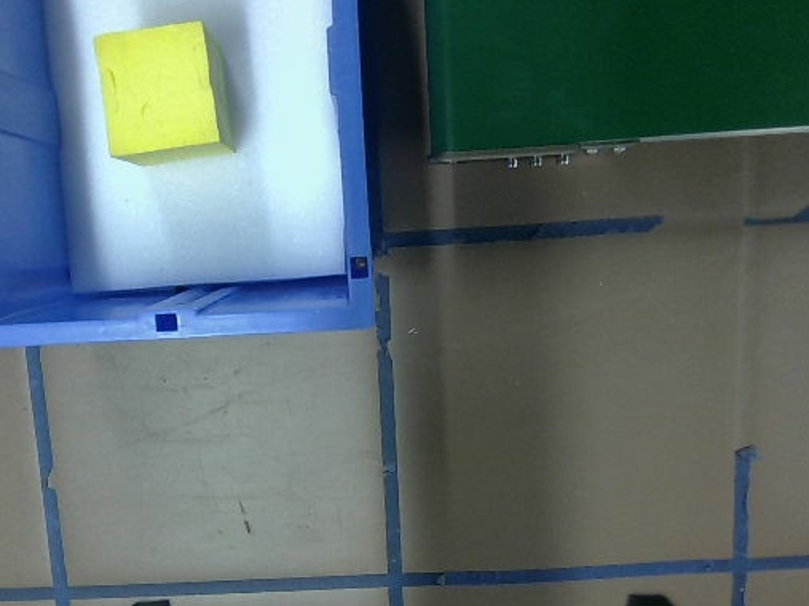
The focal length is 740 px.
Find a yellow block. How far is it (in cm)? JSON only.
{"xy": [163, 82], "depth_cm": 38.6}
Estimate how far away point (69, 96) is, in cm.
44.9
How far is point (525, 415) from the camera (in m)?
0.501
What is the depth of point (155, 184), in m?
0.456
